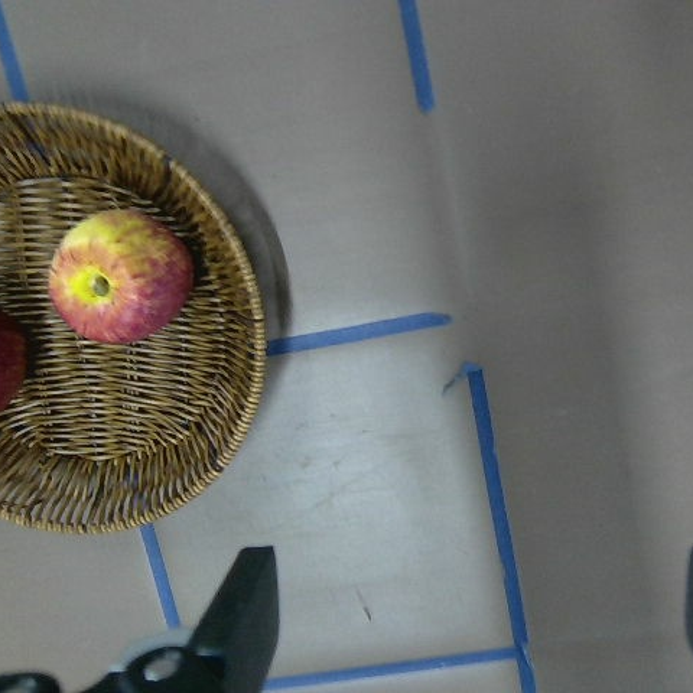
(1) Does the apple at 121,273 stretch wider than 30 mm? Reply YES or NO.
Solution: YES.
